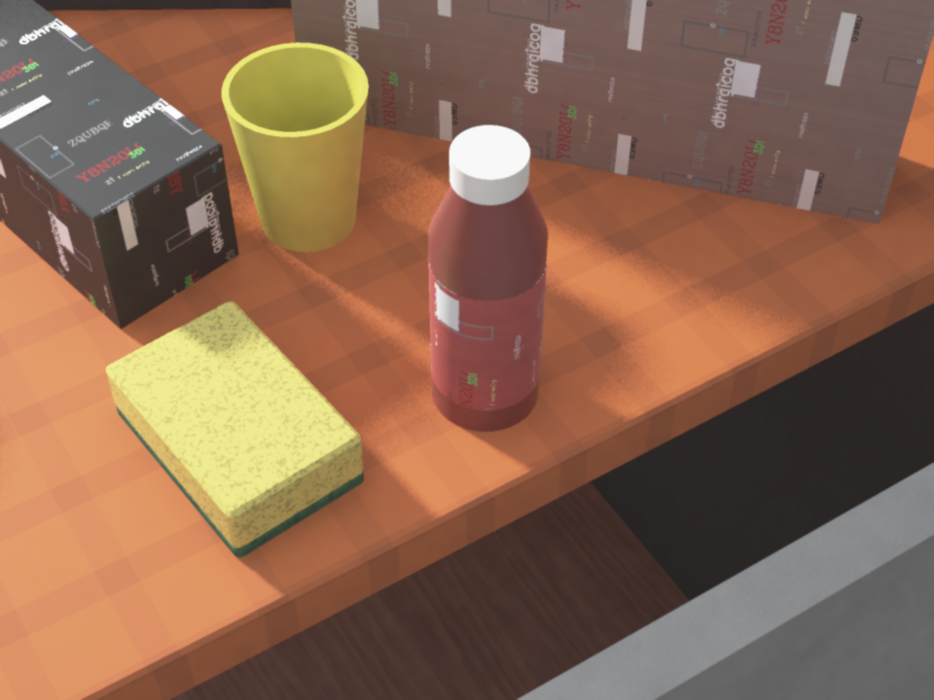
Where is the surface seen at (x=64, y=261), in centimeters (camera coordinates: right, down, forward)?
(-18.5, -4.1, 70.4)

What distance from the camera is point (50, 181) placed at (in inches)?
26.00

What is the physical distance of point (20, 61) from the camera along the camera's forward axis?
0.713 m

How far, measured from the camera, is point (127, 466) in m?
0.648

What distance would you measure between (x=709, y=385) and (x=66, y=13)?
42.6 centimetres

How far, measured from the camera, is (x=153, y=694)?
598 millimetres

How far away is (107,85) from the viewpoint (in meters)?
0.702

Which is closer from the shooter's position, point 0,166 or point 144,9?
point 0,166

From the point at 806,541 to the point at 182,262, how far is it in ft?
1.152

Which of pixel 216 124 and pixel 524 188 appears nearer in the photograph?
pixel 524 188

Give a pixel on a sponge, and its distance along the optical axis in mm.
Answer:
(236, 427), 622 mm

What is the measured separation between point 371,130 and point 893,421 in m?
0.447

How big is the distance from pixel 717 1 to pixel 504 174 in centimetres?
17.4

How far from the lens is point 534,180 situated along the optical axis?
0.765m

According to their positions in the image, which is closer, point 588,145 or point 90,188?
point 90,188

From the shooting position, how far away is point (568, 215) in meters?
0.749

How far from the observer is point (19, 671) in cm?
58.4

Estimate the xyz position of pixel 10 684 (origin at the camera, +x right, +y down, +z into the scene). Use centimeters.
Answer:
(-17.3, 12.7, 58.0)
